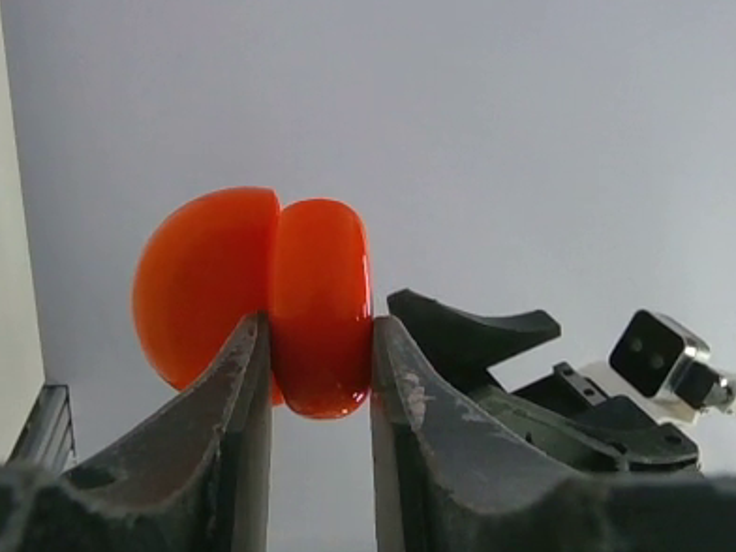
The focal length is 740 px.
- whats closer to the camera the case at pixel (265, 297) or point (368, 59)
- The case at pixel (265, 297).
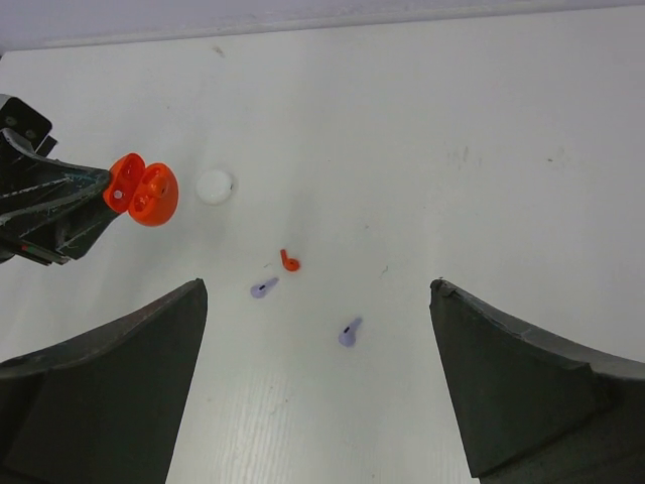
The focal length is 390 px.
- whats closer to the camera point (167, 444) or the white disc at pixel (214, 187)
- Point (167, 444).
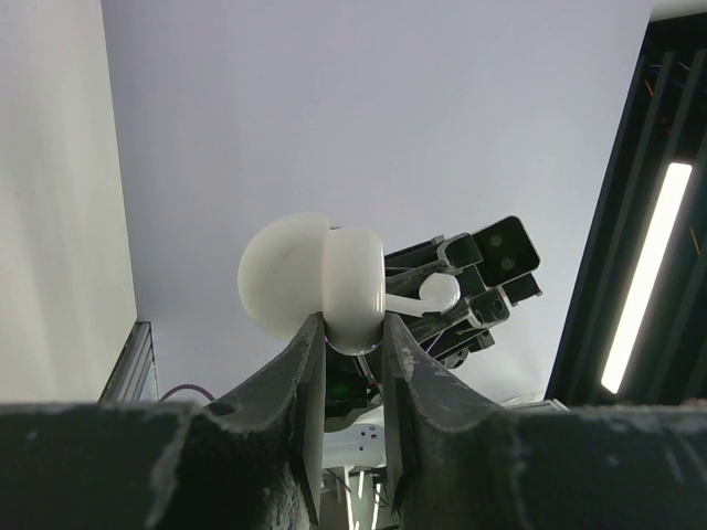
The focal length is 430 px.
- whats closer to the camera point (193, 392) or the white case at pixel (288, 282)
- The white case at pixel (288, 282).
